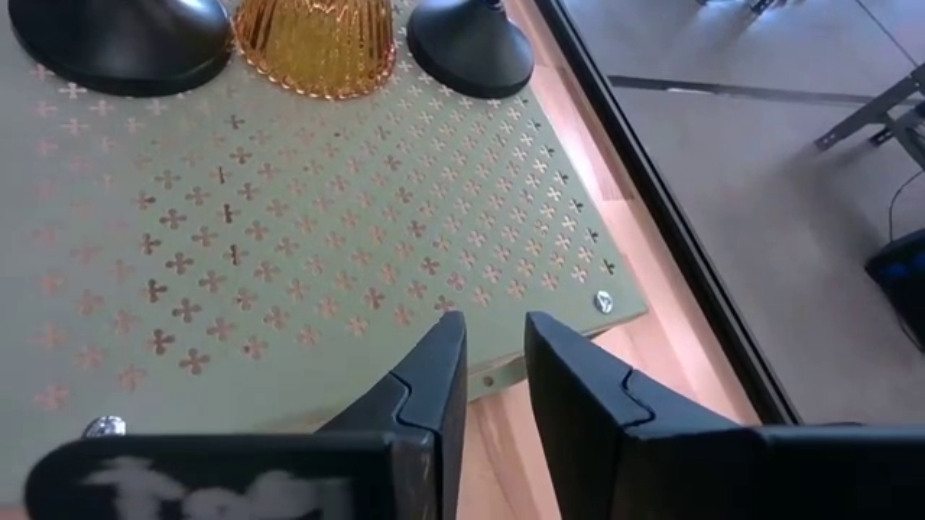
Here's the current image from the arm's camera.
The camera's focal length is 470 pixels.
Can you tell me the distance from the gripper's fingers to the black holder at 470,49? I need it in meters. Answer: 0.165 m.
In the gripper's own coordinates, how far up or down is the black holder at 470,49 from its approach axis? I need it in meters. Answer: 0.070 m up.
